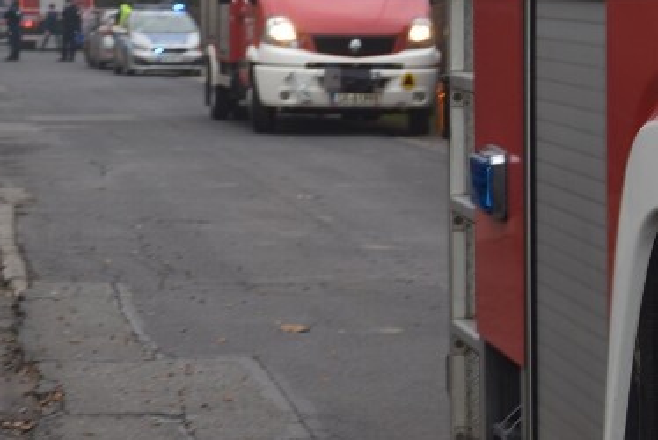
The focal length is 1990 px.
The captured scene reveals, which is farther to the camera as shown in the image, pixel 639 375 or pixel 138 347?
pixel 138 347

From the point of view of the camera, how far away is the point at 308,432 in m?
7.82

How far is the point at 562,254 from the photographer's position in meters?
4.07

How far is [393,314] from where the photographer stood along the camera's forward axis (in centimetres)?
1059

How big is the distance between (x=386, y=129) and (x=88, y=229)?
1128 centimetres

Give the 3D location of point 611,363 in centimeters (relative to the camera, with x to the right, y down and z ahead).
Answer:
(49, 25, 357)

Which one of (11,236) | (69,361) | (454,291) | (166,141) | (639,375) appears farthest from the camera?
(166,141)

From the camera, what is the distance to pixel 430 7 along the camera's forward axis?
24.8 metres

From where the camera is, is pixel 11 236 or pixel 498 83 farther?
pixel 11 236

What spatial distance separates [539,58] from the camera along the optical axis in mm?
4194

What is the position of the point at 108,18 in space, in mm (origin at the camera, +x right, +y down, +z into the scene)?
(-6182, -5644, 55542)

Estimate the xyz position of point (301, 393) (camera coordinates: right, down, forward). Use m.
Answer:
(-0.12, 0.74, 8.55)

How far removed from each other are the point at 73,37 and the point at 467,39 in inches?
2229

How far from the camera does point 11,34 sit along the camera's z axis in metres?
57.4

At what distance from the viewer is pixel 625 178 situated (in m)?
3.50

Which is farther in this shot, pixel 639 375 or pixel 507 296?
pixel 507 296

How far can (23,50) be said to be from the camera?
72.0 metres

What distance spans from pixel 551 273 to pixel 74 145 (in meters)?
18.5

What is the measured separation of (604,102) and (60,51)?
61.2 metres

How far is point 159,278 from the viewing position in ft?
38.6

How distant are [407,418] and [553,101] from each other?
4113mm

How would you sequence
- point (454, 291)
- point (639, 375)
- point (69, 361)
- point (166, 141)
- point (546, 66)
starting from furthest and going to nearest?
point (166, 141) → point (69, 361) → point (454, 291) → point (546, 66) → point (639, 375)

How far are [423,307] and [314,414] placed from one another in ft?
9.03
